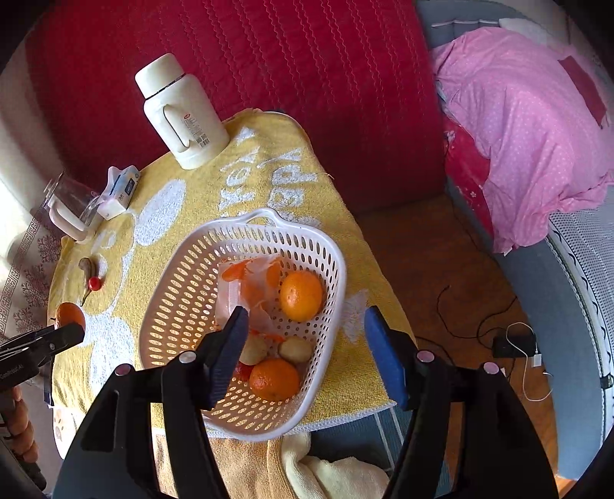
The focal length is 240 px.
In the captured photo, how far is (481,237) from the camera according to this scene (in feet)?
2.80

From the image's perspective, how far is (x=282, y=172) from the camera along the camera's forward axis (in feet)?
1.13

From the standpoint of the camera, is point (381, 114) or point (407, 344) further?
point (381, 114)

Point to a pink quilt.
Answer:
(537, 127)

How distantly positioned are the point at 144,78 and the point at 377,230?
1043 millimetres

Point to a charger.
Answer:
[514,346]

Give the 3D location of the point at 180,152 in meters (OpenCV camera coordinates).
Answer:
(-0.244, -0.197, 0.392)

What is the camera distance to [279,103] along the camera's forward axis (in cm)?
75.9

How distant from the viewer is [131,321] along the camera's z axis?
0.27 m

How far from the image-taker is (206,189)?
0.37 m

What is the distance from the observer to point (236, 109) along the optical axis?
2.473 ft

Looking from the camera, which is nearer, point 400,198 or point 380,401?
point 380,401

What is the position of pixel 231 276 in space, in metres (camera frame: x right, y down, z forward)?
(-0.063, 0.021, 0.196)

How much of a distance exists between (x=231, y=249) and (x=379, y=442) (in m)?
0.23

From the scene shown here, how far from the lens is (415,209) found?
1.08m

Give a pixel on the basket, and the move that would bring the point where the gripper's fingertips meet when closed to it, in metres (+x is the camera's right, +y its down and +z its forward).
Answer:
(184, 284), offset (-0.121, -0.004, 0.085)

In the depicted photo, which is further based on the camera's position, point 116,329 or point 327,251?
point 116,329

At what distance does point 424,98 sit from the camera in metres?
0.76

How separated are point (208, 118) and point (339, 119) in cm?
60.1

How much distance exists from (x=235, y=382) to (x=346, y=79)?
0.96m
